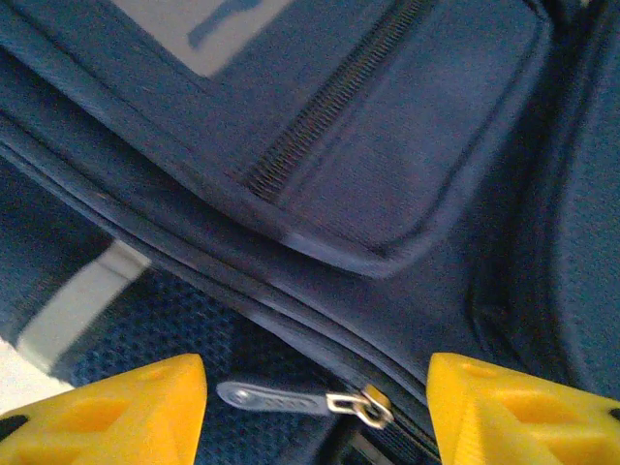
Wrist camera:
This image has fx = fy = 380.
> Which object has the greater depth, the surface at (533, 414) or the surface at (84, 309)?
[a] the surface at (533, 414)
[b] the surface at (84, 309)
b
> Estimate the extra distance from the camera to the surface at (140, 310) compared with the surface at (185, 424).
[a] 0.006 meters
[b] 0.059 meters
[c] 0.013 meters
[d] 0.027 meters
d
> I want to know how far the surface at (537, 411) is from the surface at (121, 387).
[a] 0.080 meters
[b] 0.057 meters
a
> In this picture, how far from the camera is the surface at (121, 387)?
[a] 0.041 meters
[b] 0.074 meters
b
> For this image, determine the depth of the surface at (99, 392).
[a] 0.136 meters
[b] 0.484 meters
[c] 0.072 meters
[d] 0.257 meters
c
